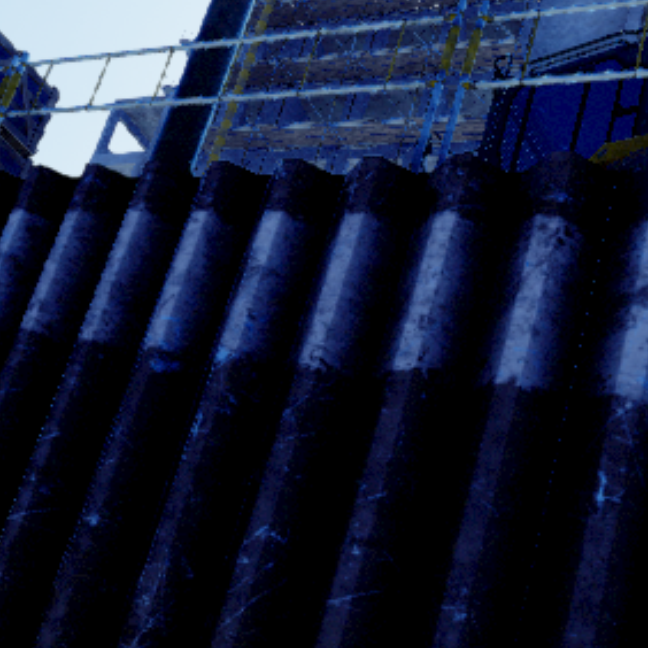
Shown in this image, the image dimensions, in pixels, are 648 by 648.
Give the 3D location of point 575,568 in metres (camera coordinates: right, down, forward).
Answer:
(1.01, 0.98, 2.80)

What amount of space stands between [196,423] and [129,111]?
46.8 metres

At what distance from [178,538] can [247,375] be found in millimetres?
933

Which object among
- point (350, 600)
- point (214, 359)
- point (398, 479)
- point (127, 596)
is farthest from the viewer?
point (214, 359)

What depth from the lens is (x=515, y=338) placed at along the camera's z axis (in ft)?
11.1

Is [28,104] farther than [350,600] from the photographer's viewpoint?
Yes

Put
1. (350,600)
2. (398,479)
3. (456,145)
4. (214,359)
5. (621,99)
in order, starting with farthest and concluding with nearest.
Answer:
(456,145) > (621,99) > (214,359) > (398,479) > (350,600)

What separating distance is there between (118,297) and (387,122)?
32.4m

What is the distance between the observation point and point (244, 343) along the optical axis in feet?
13.1

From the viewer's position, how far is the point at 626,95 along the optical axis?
8.88 meters

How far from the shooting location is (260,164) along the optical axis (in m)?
39.9

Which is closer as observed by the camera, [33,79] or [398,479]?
[398,479]

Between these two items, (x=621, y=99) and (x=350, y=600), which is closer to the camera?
(x=350, y=600)

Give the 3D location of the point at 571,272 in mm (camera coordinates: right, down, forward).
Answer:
(1153, -212, 3559)

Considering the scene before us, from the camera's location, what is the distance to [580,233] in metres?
3.64

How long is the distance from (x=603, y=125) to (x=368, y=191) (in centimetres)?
624

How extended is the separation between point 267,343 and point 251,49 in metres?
38.9

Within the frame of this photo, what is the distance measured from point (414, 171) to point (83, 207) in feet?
6.98

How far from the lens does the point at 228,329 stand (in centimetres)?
404

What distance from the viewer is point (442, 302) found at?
3672 mm

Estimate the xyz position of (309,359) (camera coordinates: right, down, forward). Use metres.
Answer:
(-0.08, 0.20, 3.75)

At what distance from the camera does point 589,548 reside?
282 cm

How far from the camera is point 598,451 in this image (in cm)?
302
